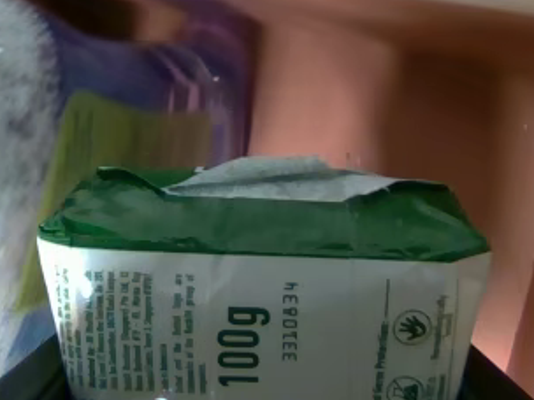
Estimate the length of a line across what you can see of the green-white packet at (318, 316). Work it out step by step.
Physical size ≈ 5.0 cm
Edges: (57, 316), (475, 316)
Size in pixels = 475 - 57 = 418 px
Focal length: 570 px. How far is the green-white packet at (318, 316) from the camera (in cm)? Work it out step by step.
Distance = focal length × physical size / size in pixels = 570 × 5.0 / 418 = 6.8 cm
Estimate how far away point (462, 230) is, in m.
0.068
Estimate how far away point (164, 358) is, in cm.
7.0
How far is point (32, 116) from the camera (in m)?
0.092
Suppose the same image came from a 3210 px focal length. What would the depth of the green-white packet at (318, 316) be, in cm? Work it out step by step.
Distance = focal length × physical size / size in pixels = 3210 × 5.0 / 418 = 38.4 cm
